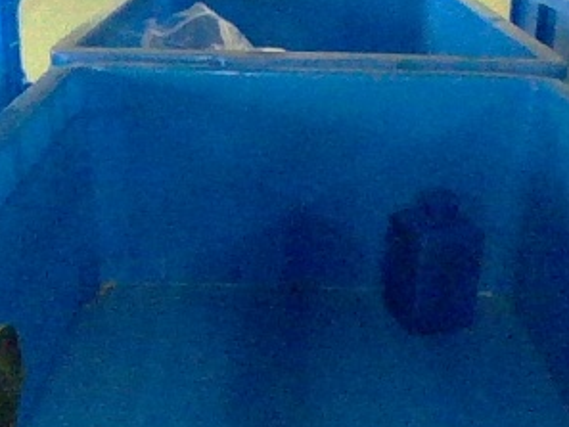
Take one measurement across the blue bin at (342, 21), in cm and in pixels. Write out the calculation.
Physical size ≈ 34.2 cm
Edges: (103, 16), (511, 25)
Size in pixels = √((511 − 103)² + (25 − 16)²) = 408 px
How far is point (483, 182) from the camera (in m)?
0.509
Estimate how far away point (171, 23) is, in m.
0.773
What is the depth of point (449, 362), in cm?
46.9
